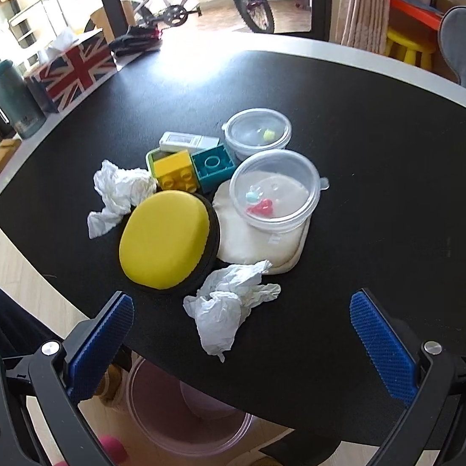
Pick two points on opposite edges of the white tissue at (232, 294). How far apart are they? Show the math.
Actual size ≈ 5.6 cm
Endpoints: (199, 335), (261, 261)
Size in the image = √((261 − 199)² + (335 − 261)²) = 97 px
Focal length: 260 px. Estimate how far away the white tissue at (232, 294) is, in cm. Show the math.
Depth = focal length × actual size ÷ size in the image = 260 × 5.6 ÷ 97 = 15.0 cm
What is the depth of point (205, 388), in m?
0.140
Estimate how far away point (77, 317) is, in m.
0.630
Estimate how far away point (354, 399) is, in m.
0.125
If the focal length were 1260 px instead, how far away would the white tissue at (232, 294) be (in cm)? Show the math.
Depth = focal length × actual size ÷ size in the image = 1260 × 5.6 ÷ 97 = 72.7 cm
